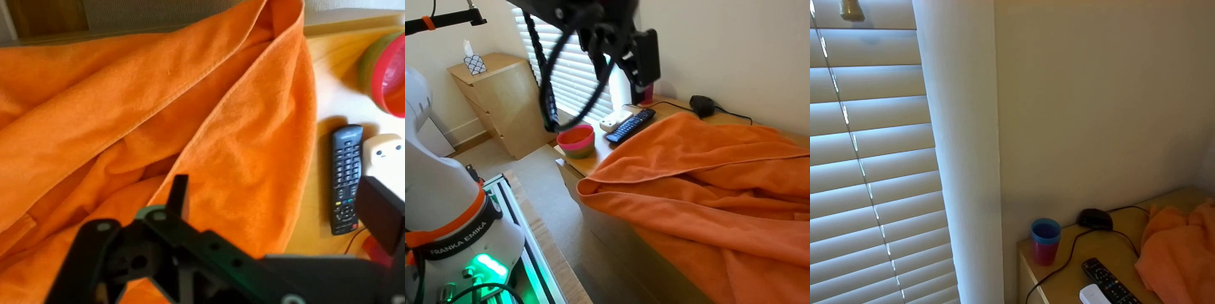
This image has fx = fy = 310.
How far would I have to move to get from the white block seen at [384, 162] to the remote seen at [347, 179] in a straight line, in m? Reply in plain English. That's roughly 0.061 metres.
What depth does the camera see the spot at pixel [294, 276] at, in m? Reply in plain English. Around 0.086 metres.
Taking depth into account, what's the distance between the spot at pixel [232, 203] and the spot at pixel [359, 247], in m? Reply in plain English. Around 0.325 metres.
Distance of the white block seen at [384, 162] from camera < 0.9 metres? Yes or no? yes
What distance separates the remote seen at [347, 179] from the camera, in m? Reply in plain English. 0.487 metres or so.
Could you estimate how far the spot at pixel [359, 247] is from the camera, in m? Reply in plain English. About 0.595 metres from the camera.
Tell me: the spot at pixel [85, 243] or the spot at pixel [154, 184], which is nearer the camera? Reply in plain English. I'd say the spot at pixel [85, 243].
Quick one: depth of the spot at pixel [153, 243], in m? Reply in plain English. Approximately 0.110 metres.
